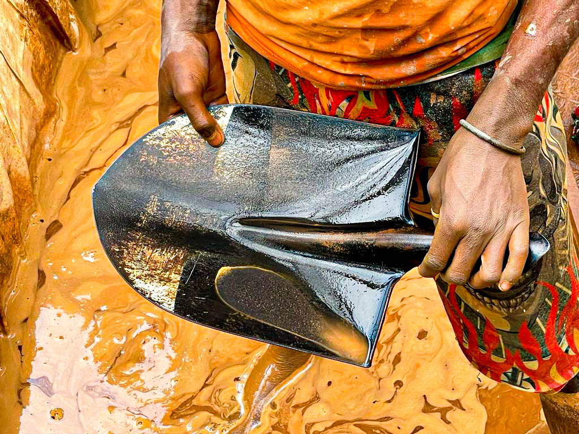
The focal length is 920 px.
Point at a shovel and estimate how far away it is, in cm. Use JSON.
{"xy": [269, 226], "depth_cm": 98.3}
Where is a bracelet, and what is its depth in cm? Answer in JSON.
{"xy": [491, 140], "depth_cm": 75.9}
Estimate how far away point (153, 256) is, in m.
0.991
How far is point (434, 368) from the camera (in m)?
1.276
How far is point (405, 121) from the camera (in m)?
0.882
